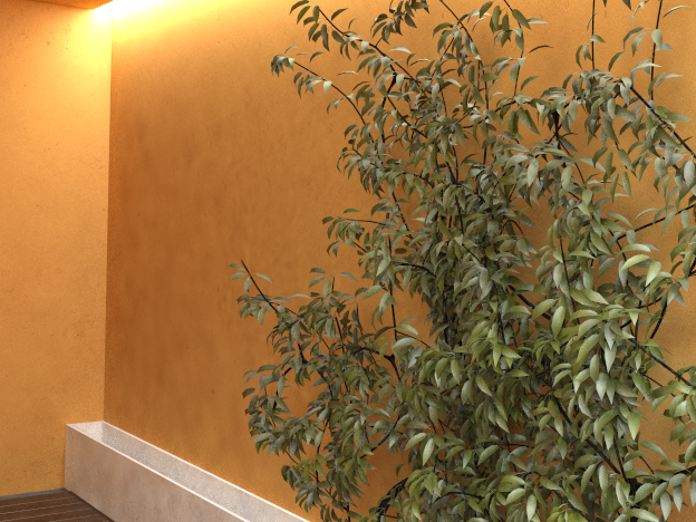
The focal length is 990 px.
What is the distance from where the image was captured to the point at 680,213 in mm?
2635

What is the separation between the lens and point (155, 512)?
16.6 ft

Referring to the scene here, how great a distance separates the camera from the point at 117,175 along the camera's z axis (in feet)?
20.0

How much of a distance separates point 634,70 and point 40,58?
13.7ft

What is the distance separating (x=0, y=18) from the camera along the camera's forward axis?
5.76 metres

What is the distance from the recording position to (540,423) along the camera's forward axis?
263 cm

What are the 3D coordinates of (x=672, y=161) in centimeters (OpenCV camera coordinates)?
(80, -25, 249)

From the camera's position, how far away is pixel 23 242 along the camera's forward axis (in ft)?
19.4

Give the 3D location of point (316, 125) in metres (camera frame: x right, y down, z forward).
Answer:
(-0.14, -0.59, 4.29)

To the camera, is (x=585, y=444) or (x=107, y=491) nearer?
(x=585, y=444)

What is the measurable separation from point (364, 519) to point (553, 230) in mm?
1237

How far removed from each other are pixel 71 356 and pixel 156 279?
95 centimetres

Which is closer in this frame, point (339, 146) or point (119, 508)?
point (339, 146)

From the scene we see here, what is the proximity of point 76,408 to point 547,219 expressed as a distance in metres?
3.91

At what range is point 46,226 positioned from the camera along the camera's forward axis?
599cm

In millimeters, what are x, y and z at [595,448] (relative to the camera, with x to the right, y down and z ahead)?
(640, 487, 2619)

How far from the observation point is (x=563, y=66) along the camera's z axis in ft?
10.4

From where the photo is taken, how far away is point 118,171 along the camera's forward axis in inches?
239

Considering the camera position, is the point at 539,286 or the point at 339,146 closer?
the point at 539,286

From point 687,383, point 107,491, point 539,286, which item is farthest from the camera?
point 107,491

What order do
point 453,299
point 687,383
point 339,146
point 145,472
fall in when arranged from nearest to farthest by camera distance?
point 687,383 < point 453,299 < point 339,146 < point 145,472

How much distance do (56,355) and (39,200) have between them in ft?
3.17

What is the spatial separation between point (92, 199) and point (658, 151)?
4.12 m
